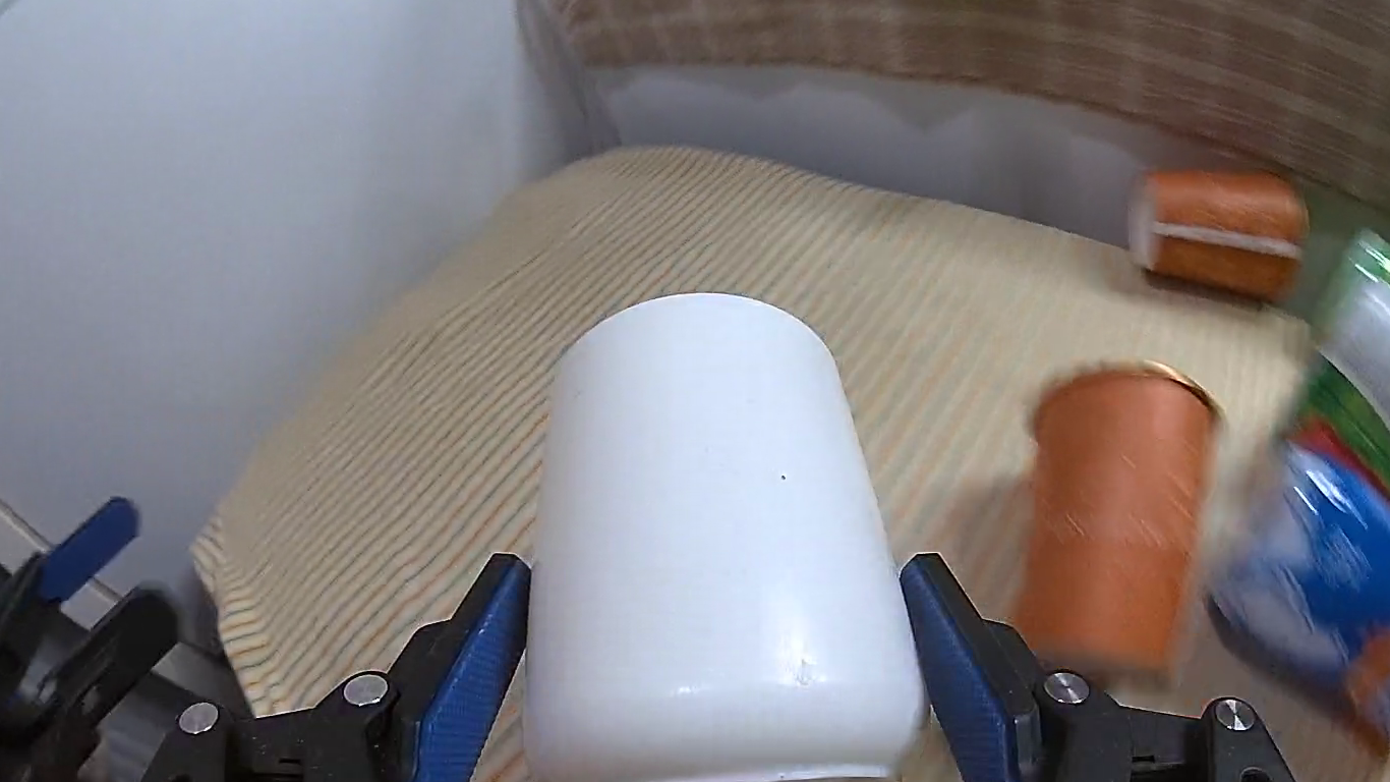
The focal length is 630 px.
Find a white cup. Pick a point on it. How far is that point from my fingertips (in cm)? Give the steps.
Where the fingertips would meet: at (720, 571), depth ≈ 12.9 cm
White cup: at (719, 647), depth ≈ 8.2 cm
Ahead = object depth − fingertip depth = 8.2 − 12.9 = -4.7 cm
Right of the fingertips ≈ 0.0 cm
Down from the fingertips ≈ -0.2 cm
Straight-line distance = √(ahead² + right² + down²) = √((-4.7)² + 0.0² + (-0.2)²) = 4.7 cm
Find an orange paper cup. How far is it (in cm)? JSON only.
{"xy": [1126, 435], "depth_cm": 15.1}
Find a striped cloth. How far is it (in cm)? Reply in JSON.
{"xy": [363, 518], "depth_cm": 27.9}
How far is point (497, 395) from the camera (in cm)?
31.5
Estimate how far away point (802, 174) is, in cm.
39.4
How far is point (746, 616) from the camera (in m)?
0.09
